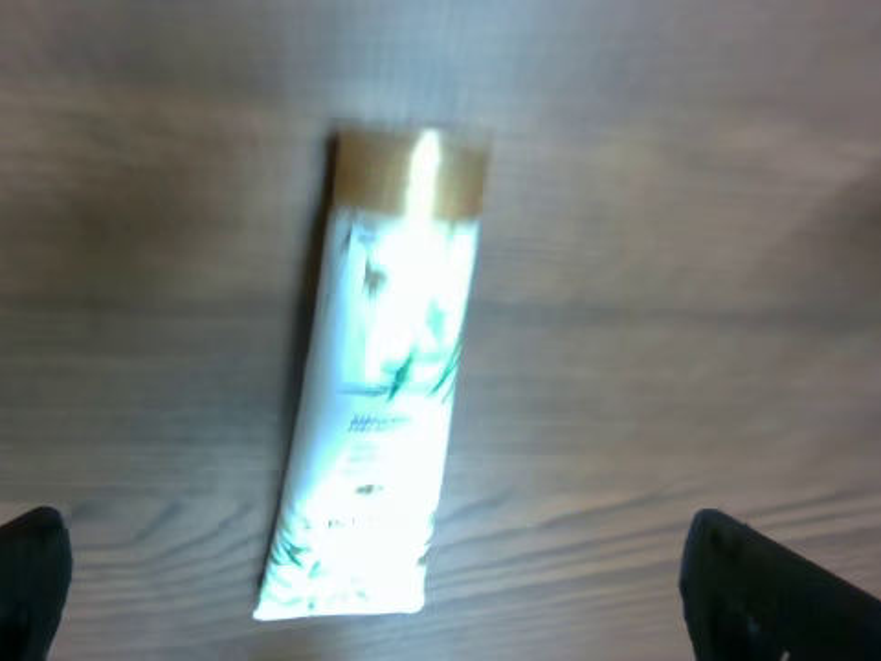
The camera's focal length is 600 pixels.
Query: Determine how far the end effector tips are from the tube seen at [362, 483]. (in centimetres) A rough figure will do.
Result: 12 centimetres
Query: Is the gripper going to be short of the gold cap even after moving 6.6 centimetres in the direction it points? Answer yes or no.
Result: Yes
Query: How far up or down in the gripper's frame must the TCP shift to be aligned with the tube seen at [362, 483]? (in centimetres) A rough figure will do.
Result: Down 7 centimetres
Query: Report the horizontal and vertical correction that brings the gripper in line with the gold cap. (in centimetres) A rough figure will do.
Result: Right 1 centimetre and up 4 centimetres
